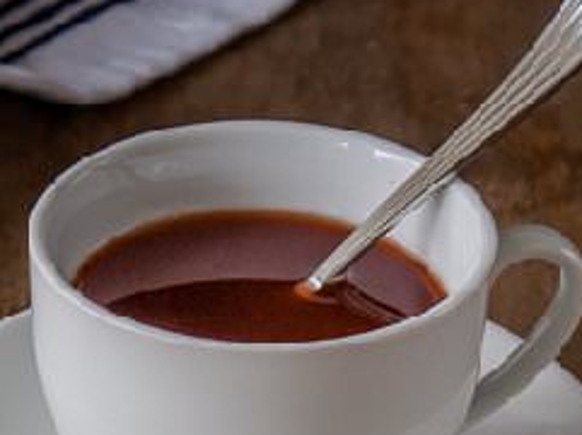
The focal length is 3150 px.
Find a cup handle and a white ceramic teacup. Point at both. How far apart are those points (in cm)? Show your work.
Cup handle: pixel (546, 325), depth ≈ 62.4 cm
White ceramic teacup: pixel (271, 402), depth ≈ 58.1 cm
Gap across the image ≈ 6.2 cm
Depth gap = 62.4 - 58.1 = 4.3 cm
Total distance = sqrt(gap across the image^2 + depth gap^2) = sqrt(6.2^2 + 4.3^2) = 7.5 cm
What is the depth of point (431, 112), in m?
0.830
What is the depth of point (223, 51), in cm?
86.7
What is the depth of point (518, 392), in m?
0.629
